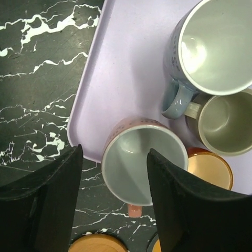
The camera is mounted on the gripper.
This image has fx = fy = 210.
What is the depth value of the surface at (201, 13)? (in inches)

6.0 inches

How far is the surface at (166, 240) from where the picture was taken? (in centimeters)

9.7 centimeters

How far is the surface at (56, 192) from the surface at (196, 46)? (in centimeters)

21.0 centimeters

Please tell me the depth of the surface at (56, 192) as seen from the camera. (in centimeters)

9.2 centimeters

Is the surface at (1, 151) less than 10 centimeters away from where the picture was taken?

No

